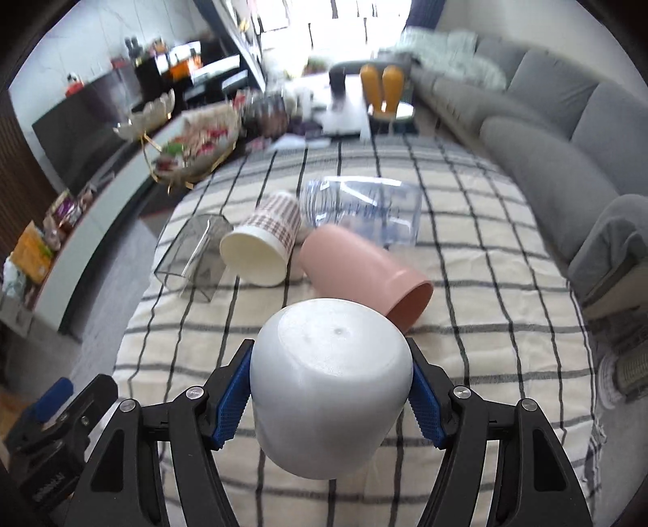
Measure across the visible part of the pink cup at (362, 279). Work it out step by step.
True span ≈ 11.9 cm
Edge pixels: (302, 245), (422, 313)
Span in pixels = √((422 - 302)² + (313 - 245)²) = 138 px
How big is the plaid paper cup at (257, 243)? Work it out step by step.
True span ≈ 10.1 cm
Edge pixels: (246, 281), (273, 193)
Span in pixels = √((273 - 246)² + (281 - 193)²) = 92 px
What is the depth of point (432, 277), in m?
0.24
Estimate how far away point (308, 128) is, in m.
0.66
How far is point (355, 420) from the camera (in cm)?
7.1
